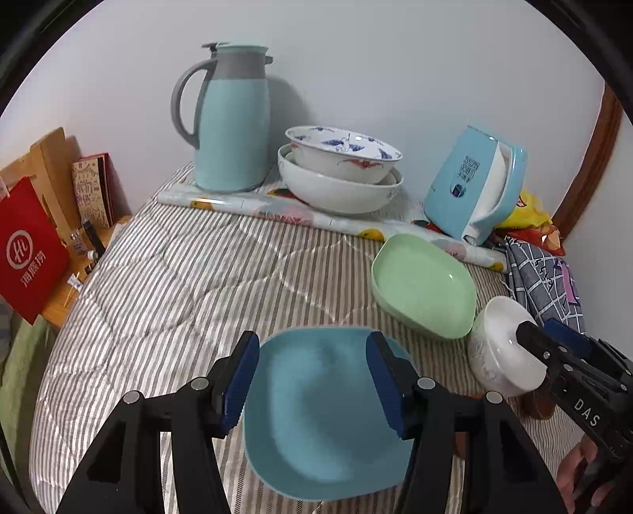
How far apart, point to point, are the spot at pixel (232, 195) and the spot at pixel (180, 94)? Give it in mm. Roughly is fine. Write numbers in words.
Answer: One hundred seventy-seven millimetres
Which is farther out, the spot at pixel (503, 258) or the spot at pixel (180, 94)?
Answer: The spot at pixel (503, 258)
Estimate the distance from the camera to the spot at pixel (235, 269). Give it in mm. Roughly is fine. Write numbers in words.
Answer: Two hundred sixty-seven millimetres
Which one's further back, the spot at pixel (284, 163) or the spot at pixel (342, 116)?
Answer: The spot at pixel (342, 116)
Can you tell if the spot at pixel (232, 195) is more than 200 millimetres away from the camera?
Answer: Yes
Tell me how far it is between the spot at pixel (284, 163) and the spot at pixel (342, 116). Give it in mm. Roughly is fine. Write numbers in words.
Answer: One hundred eighty-eight millimetres
What's the depth to the spot at pixel (470, 208)? Give it in mm. Roughly is fine. Write numbers in words.
Answer: Three hundred twenty-four millimetres
